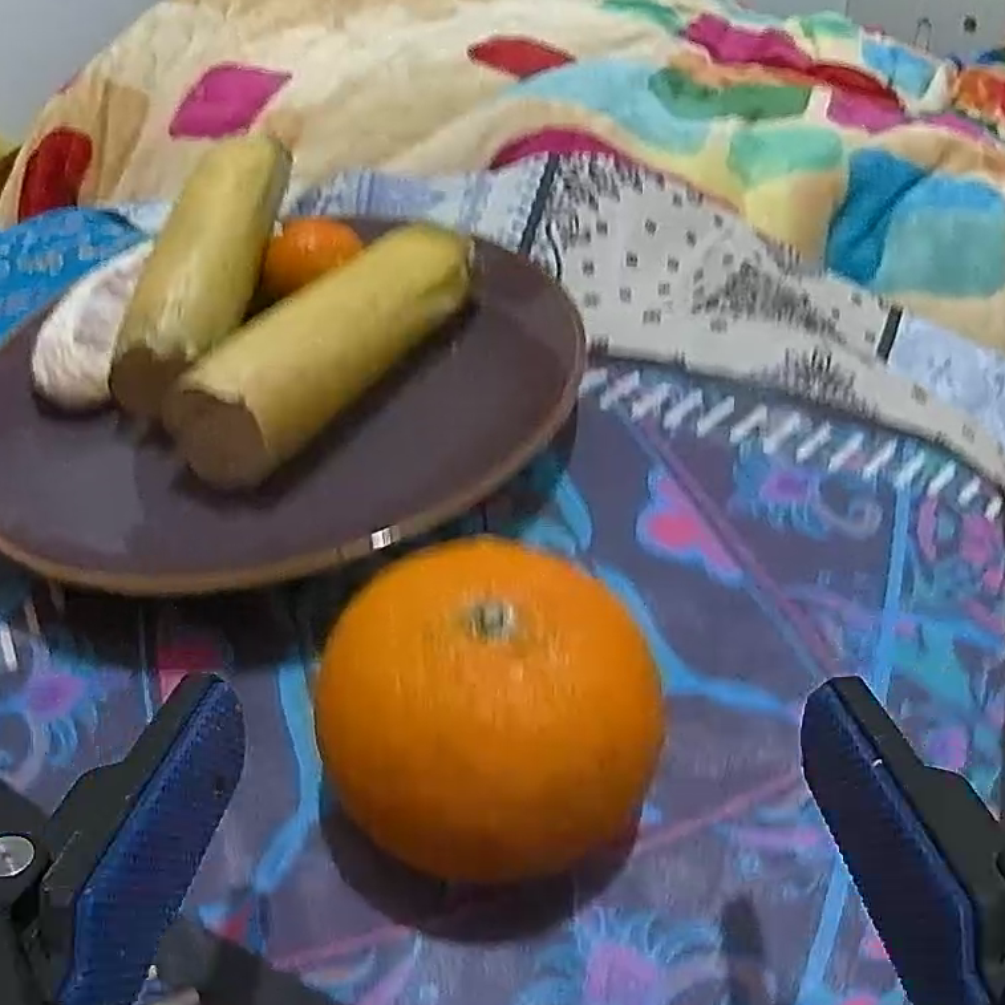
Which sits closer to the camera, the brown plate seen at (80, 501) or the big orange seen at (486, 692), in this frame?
The big orange
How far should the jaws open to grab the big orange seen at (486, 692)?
About 0.059 m
